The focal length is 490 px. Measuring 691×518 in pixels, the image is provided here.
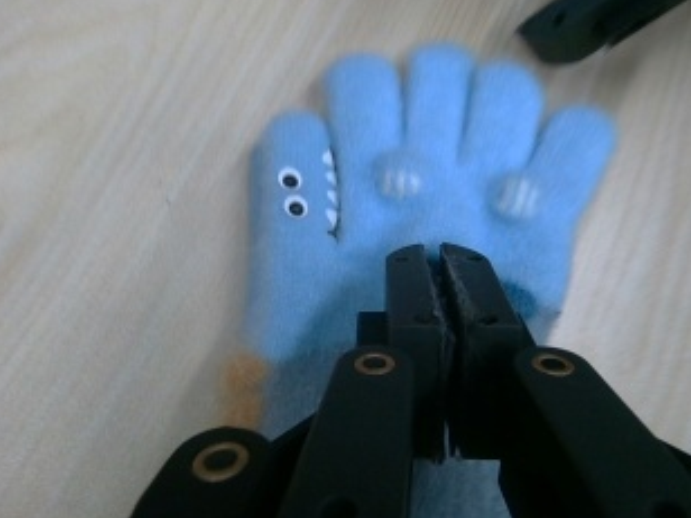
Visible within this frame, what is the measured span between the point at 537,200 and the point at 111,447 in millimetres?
112

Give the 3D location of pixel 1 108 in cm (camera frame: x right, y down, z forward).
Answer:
(-8.8, -3.9, 13.3)

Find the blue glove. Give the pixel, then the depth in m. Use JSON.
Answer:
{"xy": [409, 198], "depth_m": 0.114}

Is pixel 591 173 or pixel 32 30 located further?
pixel 32 30

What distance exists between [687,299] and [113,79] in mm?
174

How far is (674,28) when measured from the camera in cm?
15.9

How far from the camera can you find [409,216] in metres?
0.11

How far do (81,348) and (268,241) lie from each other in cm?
5.2

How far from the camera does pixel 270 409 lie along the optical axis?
0.316ft

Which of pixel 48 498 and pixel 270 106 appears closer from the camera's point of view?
pixel 48 498

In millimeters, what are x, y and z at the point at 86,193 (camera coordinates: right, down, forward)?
(-65, -16, 129)

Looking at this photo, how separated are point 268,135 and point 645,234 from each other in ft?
0.37

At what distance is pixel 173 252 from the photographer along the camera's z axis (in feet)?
0.41

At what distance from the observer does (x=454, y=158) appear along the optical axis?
0.12 meters

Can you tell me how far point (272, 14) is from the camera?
0.482ft

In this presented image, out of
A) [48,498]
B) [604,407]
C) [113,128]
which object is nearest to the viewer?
[604,407]

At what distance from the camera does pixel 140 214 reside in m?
0.13

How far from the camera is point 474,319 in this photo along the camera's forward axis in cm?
7.7
